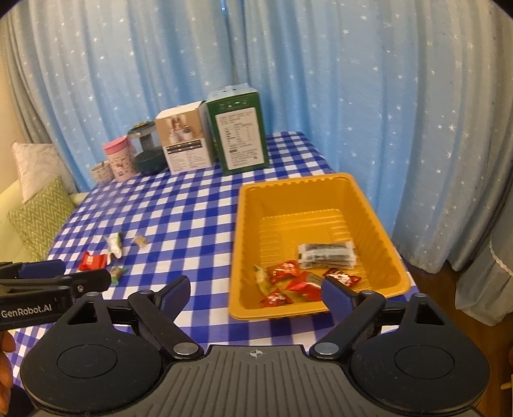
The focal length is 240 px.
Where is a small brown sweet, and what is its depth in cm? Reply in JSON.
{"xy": [140, 241], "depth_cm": 45.9}
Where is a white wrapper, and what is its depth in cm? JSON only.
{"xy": [114, 245], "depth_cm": 44.0}
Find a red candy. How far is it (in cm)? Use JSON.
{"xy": [91, 260], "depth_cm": 40.8}
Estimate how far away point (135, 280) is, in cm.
38.8
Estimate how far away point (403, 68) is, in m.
0.61
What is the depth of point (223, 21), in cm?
59.4
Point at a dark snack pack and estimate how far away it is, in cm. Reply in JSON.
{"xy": [327, 255], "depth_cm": 34.1}
